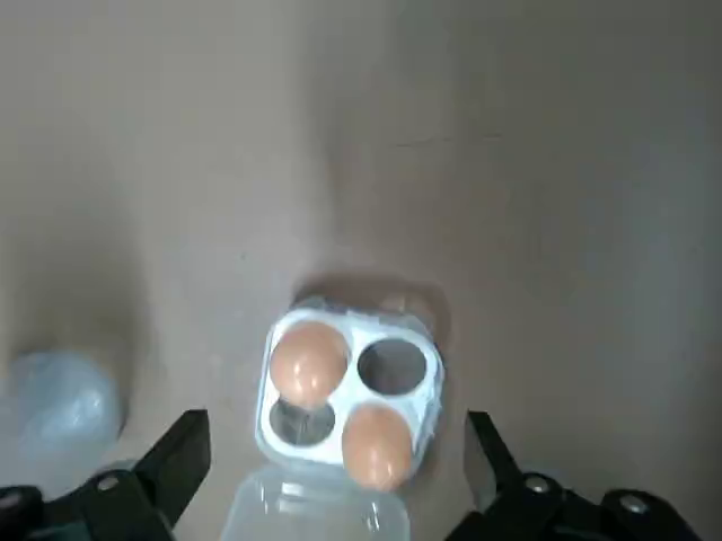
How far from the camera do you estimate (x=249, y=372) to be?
0.296 m

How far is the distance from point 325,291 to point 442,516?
186 mm

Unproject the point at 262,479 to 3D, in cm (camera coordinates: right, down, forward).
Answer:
(-7.3, 14.7, 31.5)

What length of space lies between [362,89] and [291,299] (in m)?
0.134

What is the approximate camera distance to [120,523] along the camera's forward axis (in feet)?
0.256

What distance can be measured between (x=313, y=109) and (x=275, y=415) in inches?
7.47

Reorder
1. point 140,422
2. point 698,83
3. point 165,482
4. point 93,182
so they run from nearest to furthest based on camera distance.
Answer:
point 165,482, point 698,83, point 93,182, point 140,422

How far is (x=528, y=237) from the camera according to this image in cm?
26.3

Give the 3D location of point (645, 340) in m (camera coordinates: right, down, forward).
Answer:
(0.179, 0.041, 0.274)

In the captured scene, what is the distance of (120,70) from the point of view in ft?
0.836

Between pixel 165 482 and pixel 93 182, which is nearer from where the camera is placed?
pixel 165 482

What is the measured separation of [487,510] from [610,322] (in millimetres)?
231

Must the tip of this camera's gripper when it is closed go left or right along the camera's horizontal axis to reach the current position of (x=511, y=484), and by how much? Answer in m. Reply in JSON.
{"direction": "right", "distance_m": 0.042}

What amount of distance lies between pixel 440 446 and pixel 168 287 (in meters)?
0.212

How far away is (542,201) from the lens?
258mm

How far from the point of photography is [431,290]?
275mm

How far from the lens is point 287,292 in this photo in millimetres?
281

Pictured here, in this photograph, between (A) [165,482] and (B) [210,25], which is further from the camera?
(B) [210,25]

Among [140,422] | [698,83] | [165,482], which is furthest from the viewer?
[140,422]

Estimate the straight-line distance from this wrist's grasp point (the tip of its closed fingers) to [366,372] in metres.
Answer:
0.124

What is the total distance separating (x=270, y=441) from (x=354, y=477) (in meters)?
0.060

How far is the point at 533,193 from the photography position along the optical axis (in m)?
0.257

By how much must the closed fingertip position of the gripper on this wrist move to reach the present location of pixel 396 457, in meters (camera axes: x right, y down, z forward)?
(0.028, 0.056, 0.101)

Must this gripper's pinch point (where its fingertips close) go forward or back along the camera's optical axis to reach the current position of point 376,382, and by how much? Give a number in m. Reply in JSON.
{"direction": "forward", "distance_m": 0.122}

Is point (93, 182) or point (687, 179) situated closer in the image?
point (687, 179)

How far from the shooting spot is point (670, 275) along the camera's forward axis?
26.4cm

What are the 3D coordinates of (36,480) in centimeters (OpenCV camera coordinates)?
(-17.9, 11.2, 23.8)
